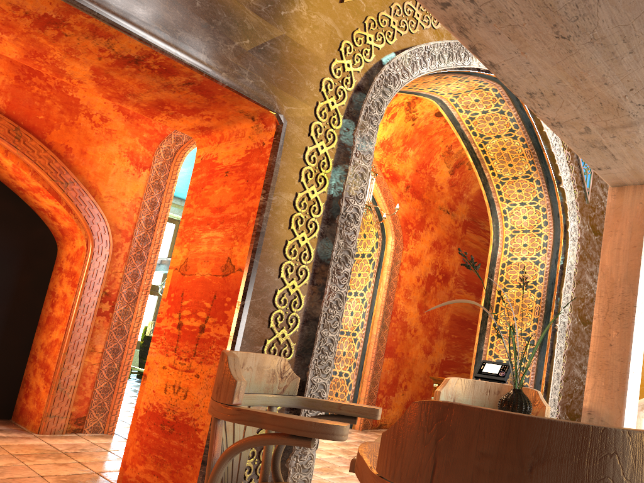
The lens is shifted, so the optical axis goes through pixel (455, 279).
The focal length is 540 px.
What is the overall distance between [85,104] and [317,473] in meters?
4.47

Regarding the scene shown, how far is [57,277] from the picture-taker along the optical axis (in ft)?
19.1

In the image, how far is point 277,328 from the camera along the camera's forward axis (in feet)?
12.0

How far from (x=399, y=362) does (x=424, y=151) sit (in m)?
3.69

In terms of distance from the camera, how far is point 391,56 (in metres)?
4.44

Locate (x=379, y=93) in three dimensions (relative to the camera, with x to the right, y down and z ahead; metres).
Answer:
(-0.59, -1.47, 4.21)

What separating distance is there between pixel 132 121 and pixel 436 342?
6.12 metres

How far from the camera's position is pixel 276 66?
359 centimetres

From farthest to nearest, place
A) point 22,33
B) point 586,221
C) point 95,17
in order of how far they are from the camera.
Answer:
point 586,221, point 22,33, point 95,17

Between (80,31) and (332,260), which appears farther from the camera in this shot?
(332,260)

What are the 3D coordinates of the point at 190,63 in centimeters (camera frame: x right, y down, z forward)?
(-154, -127, 313)

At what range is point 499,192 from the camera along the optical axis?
7.43 m

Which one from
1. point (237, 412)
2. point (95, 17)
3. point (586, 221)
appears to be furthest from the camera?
point (586, 221)

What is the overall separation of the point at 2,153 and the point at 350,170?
11.7 ft

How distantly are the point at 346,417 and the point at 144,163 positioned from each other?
5.03 m

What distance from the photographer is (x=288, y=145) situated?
3679mm

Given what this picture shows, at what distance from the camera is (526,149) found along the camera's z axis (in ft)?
22.1

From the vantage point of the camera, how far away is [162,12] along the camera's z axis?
300 cm

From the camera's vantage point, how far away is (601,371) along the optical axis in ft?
10.3

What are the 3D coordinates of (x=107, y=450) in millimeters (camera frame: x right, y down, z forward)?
(-3190, 1597, 5012)

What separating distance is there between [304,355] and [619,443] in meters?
3.22

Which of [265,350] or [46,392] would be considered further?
[46,392]

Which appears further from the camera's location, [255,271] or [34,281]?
[34,281]
